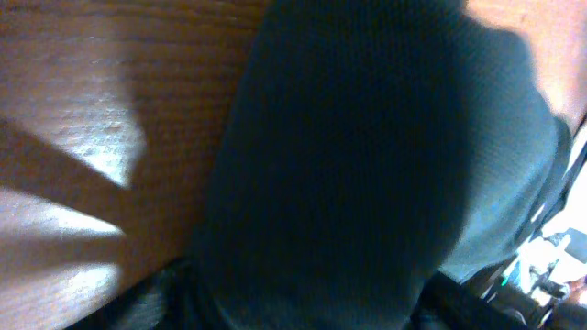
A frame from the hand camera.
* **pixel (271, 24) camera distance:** 9 cm
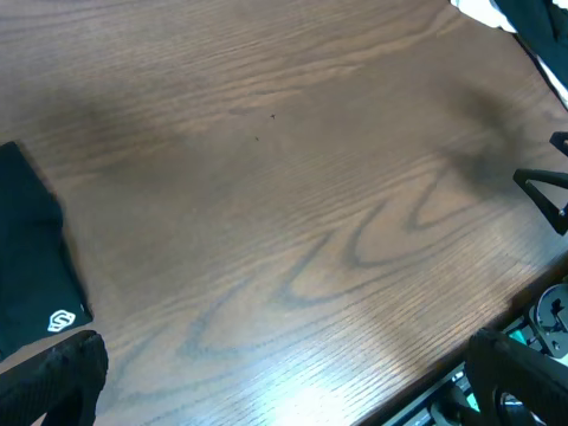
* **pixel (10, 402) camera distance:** 6 cm
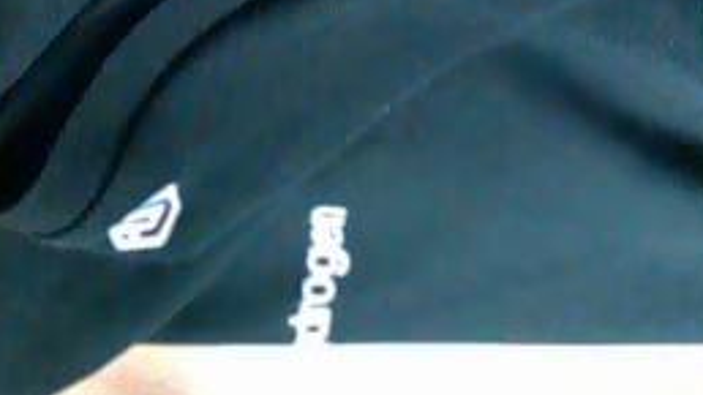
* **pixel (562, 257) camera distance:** 25 cm
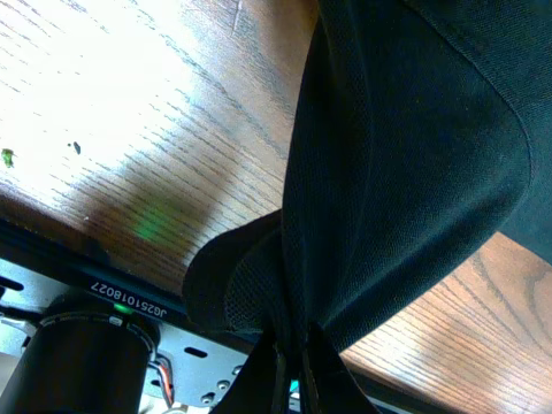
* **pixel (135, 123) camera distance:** 18 cm
